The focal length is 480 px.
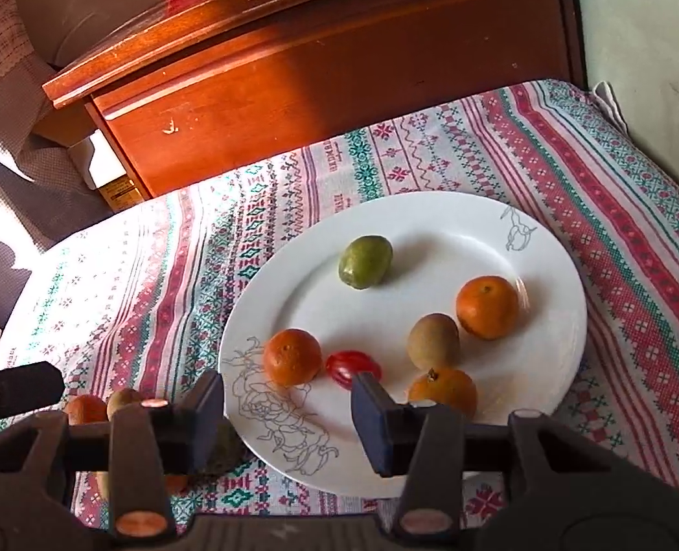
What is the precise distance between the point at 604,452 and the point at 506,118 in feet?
1.18

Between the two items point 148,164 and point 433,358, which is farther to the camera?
point 148,164

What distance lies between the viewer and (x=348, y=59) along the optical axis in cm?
37.4

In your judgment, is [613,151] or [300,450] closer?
[300,450]

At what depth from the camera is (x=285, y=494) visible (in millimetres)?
214

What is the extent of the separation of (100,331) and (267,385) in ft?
0.59

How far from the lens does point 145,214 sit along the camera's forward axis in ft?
1.40

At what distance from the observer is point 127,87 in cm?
38.1

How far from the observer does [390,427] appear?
9.7cm

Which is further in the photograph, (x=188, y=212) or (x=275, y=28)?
(x=188, y=212)

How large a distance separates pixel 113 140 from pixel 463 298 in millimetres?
371

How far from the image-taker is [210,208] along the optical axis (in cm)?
41.7

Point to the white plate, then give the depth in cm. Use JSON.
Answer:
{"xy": [560, 351], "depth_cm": 21.0}

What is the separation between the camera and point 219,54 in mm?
366

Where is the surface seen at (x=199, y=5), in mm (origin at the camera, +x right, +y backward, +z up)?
(-103, -322, 211)

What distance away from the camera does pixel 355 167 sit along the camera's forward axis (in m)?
0.38

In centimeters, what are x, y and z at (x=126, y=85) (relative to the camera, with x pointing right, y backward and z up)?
(-18.8, -38.0, 17.3)

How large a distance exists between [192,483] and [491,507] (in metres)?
0.15
